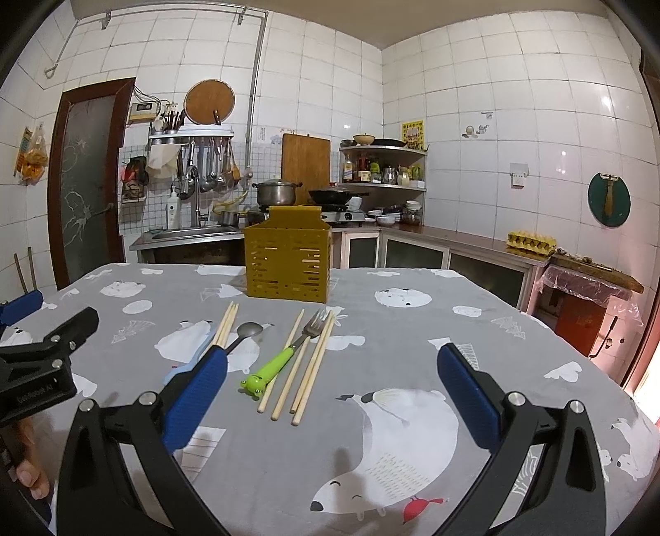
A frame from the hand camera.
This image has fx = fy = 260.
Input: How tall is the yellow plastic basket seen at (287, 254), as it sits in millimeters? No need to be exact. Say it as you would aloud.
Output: One hundred forty-eight millimetres.
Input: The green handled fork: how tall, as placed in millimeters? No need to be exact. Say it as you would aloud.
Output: Seventeen millimetres.
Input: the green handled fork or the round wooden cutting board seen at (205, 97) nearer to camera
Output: The green handled fork.
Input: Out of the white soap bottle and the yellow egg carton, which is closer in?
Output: The yellow egg carton.
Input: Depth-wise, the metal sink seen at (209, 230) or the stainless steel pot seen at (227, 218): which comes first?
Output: The metal sink.
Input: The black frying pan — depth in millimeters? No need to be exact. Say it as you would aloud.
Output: One thousand six hundred fifty-nine millimetres.
